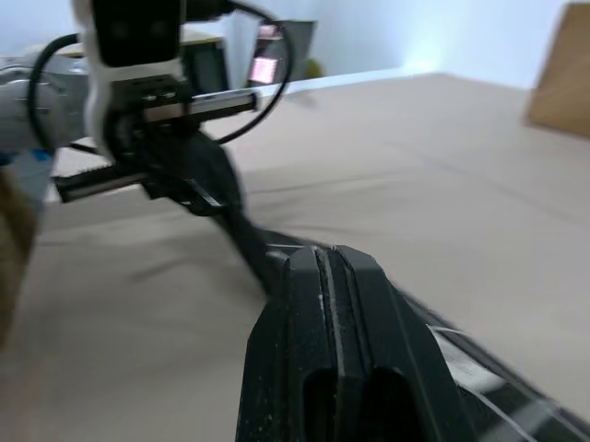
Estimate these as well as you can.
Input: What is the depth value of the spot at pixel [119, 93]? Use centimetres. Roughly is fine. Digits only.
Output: 19
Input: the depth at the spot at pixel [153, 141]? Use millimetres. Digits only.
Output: 188
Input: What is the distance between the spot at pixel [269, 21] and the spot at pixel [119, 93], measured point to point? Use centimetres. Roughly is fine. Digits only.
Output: 10
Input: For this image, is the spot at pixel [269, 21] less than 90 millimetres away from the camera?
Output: nope
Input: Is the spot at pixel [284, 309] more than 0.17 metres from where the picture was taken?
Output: nope
